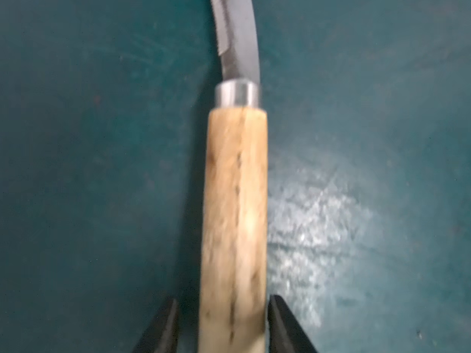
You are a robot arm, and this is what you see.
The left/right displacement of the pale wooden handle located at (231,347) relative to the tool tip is 2 mm right.
